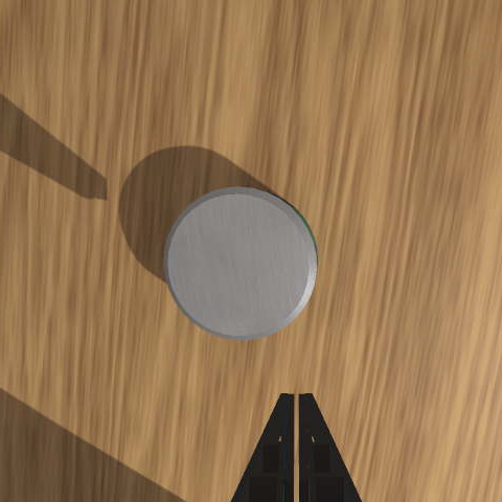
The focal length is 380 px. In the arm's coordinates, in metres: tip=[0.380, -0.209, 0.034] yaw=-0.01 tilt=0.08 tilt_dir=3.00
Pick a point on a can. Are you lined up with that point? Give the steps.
Can: at (241, 263)
Spot straight below the gripper: (308, 324)
Gap right in the picture ≈ -0.034 m
Gap up in the picture ≈ 0.044 m
Picture right, in the arm's axes = (cos(yaw), sin(yaw)) = (cos(-0.01), sin(-0.01)) = (1.000, -0.010)
Picture up, in the arm's axes = (-sin(yaw), cos(yaw)) = (0.010, 1.000)
Move = gap right × picture right + gap up × picture up = -0.034 × (1.000, -0.010) + 0.044 × (0.010, 1.000) = (-0.034, 0.044) m
New position = tip + move = (0.380, -0.209) + (-0.034, 0.044) = (0.346, -0.165) m
Distance to move = √((-0.034)² + 0.044²) = 0.056 m
Lined up (within 0.02 m)? 0.056 ≥ 0.02, so no
